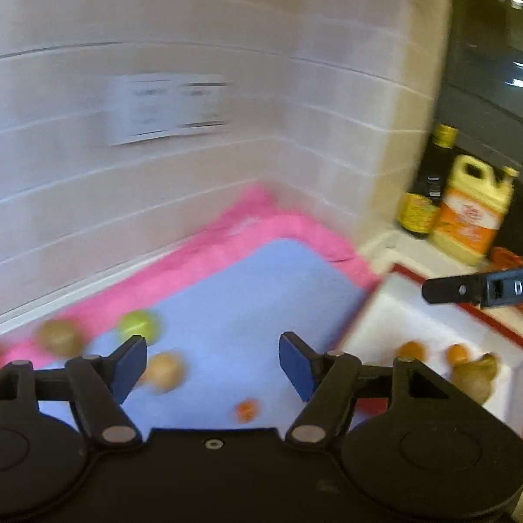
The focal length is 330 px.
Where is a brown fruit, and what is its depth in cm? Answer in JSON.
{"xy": [477, 378], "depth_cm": 29.3}
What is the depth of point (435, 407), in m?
0.06
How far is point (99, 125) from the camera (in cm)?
33.1
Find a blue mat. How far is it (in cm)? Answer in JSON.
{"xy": [238, 306], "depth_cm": 45.5}
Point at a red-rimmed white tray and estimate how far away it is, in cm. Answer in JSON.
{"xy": [442, 319], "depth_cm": 41.4}
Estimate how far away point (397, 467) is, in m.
0.04
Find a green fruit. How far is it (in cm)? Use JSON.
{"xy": [139, 326], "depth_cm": 37.1}
